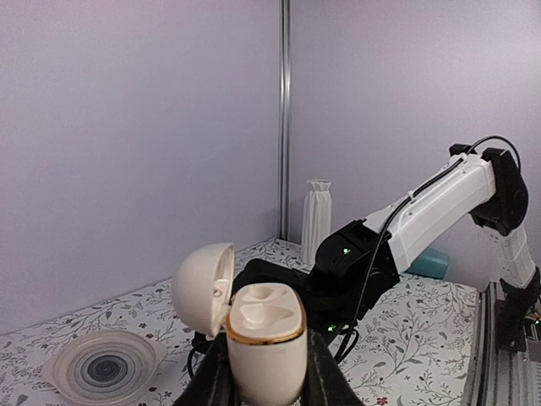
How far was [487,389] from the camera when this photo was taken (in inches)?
11.71

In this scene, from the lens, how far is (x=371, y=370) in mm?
398

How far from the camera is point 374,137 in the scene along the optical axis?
808 millimetres

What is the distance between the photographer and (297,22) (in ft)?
2.935

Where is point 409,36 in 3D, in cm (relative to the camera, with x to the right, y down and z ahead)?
(41.0, -46.8, 67.5)

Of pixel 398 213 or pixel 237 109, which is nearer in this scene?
pixel 398 213

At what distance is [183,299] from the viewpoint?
0.082 metres

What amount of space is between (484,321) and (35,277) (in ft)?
3.185

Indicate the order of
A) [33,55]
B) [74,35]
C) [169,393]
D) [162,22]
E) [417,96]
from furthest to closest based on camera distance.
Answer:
[417,96], [162,22], [74,35], [33,55], [169,393]

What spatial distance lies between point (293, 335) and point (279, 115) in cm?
97.3

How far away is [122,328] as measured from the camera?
1.610ft

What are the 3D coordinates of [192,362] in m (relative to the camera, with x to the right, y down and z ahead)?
(-0.127, 0.276, 0.423)

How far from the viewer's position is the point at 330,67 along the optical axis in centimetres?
85.5

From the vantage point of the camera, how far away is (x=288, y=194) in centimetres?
104.6

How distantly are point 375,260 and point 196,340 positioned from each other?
238mm

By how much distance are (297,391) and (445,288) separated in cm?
75.4

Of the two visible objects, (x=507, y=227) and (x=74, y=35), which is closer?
(x=507, y=227)

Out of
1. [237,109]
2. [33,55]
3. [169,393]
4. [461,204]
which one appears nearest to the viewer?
[461,204]

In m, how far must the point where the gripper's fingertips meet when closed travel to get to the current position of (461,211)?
0.294

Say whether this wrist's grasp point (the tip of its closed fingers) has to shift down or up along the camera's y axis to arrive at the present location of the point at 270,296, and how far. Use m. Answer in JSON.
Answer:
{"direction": "up", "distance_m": 0.022}

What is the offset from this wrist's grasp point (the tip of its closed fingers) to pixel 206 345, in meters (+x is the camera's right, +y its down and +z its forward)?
(-0.076, 0.129, 0.226)

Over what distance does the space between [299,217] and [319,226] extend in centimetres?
24.4

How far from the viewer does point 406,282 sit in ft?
2.269

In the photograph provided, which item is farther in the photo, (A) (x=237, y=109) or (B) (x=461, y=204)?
(A) (x=237, y=109)

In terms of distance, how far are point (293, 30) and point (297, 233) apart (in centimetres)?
73.9

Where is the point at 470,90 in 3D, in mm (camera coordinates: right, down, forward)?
(540, -287, 601)

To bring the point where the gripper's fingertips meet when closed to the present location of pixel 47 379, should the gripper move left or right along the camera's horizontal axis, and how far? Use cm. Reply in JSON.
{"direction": "left", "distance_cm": 34.1}
